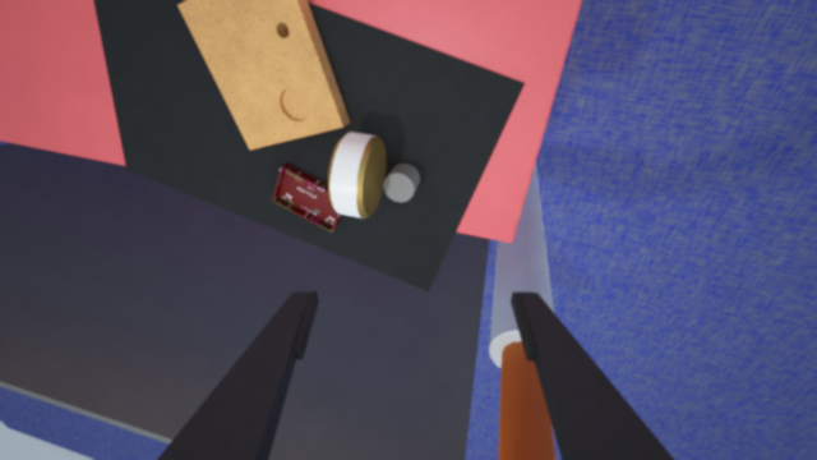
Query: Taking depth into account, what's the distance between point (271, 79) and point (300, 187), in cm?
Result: 13.0
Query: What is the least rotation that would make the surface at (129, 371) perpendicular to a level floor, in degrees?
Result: 0
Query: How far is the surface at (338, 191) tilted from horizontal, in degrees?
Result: 2
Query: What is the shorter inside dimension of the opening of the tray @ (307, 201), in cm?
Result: 5.1
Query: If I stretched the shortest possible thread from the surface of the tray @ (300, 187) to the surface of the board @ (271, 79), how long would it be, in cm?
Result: 2.8
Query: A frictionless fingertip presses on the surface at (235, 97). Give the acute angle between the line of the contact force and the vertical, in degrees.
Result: 0
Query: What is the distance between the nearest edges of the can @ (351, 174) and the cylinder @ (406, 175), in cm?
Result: 0.5
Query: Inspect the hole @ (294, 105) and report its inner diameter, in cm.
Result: 3.4
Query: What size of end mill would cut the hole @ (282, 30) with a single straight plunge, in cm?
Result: 1.3
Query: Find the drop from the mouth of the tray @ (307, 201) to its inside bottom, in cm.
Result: 1.1
